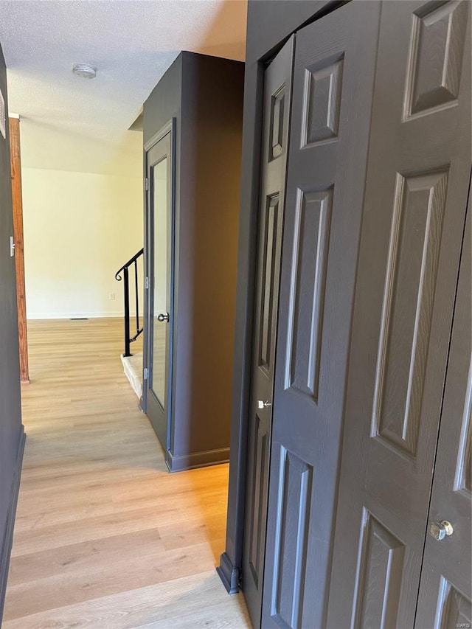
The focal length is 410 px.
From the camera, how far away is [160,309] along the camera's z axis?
117 inches

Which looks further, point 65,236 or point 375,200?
point 65,236

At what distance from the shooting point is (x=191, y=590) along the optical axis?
176 cm

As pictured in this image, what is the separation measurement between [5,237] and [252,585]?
6.99ft

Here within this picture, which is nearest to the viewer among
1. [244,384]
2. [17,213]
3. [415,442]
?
[415,442]

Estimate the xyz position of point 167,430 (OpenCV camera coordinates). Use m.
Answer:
(-0.44, 0.76, 2.69)

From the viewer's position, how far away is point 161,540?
6.72 feet

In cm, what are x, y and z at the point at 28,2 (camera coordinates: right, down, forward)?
(-89, -134, 178)

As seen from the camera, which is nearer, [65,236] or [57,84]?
[57,84]

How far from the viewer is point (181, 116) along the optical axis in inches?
91.1

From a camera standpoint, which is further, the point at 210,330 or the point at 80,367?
the point at 80,367

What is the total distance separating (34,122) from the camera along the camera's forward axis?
12.2 ft

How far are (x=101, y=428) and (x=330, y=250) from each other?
8.83 feet

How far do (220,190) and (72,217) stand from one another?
510 centimetres

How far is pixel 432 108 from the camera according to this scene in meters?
0.81

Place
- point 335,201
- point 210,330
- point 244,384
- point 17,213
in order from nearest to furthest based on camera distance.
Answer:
point 335,201, point 244,384, point 210,330, point 17,213

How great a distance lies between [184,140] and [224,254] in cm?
69

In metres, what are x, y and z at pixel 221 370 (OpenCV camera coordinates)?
(-0.09, 0.36, 2.67)

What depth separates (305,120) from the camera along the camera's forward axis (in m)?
1.14

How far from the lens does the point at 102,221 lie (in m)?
6.95

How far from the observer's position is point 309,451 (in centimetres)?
120

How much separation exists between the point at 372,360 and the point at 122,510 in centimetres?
187

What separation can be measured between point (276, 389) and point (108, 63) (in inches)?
86.0
